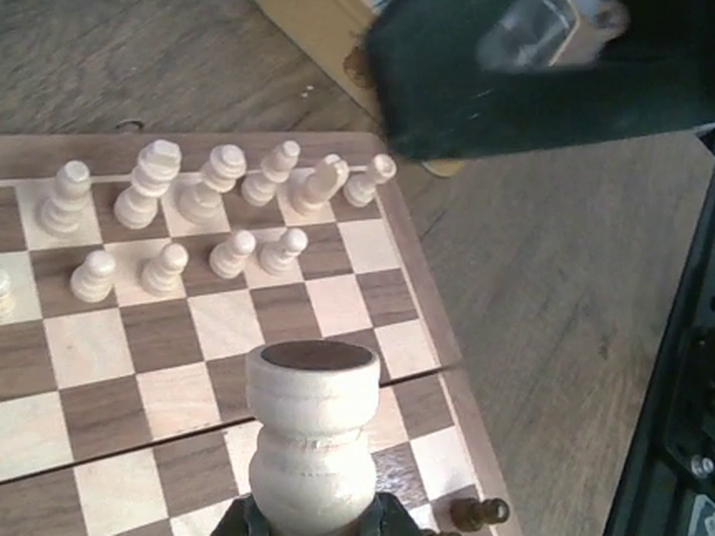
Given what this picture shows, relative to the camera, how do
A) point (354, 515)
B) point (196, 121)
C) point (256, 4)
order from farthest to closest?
point (256, 4)
point (196, 121)
point (354, 515)

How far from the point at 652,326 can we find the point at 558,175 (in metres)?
0.133

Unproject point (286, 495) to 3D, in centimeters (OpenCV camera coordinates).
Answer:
(-0.9, 2.8, 7.7)

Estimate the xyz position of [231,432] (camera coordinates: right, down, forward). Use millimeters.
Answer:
(-54, 70, 270)

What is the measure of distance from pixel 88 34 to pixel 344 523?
0.338 meters

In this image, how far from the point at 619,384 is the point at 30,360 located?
1.228 ft

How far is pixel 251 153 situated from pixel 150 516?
183 millimetres

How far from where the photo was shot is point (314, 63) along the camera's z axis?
42.2cm

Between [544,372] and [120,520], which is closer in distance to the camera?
[120,520]

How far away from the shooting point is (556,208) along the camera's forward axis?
49.4 cm

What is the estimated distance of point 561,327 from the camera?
44.4 centimetres

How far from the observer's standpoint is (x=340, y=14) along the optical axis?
15.38 inches

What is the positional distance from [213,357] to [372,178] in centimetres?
12.6

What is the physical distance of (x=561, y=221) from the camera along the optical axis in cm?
49.0

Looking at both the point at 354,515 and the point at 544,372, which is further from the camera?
the point at 544,372

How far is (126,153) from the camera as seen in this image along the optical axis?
298mm

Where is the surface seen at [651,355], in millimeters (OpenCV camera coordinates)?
(212, 64, 482)

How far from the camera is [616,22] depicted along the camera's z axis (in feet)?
0.379

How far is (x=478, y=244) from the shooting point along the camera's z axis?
43.4 centimetres

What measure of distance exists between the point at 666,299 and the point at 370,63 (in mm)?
513

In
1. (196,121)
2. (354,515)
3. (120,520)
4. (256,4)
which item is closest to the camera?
(354,515)

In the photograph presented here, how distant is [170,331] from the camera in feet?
0.900

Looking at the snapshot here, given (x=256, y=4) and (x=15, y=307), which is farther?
(x=256, y=4)
